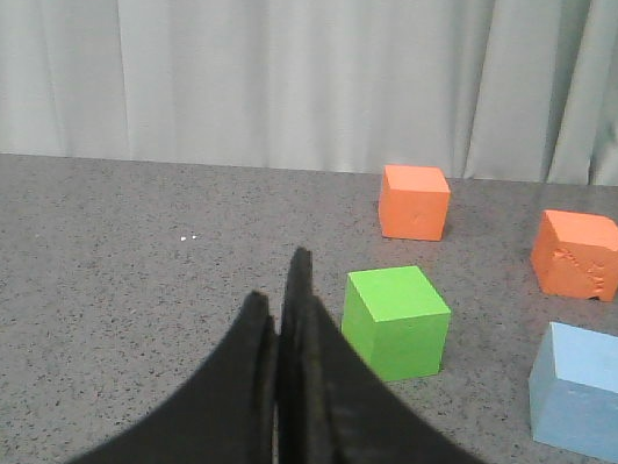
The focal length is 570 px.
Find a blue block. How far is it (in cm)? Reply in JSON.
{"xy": [588, 383], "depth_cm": 36.6}
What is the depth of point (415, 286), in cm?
44.3
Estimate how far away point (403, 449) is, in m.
0.066
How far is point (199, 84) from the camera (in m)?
0.710
